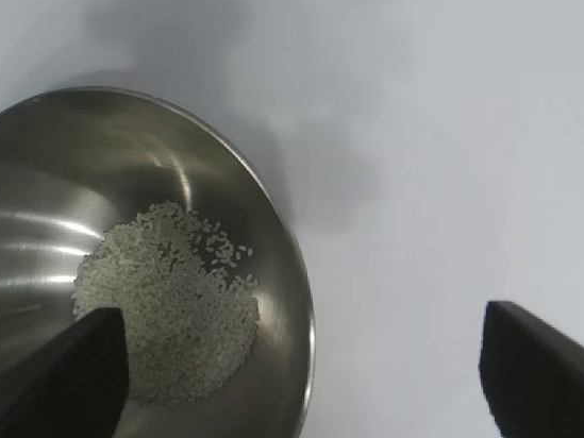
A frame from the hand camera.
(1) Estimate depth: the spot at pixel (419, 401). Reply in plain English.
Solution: The camera is 29.5cm from the spot at pixel (419, 401).
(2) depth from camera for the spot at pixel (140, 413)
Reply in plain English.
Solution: About 29.9cm.
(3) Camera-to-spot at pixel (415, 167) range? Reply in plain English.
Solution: Close to 30.3cm.
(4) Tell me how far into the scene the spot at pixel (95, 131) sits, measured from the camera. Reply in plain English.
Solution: It's 27.0cm away.
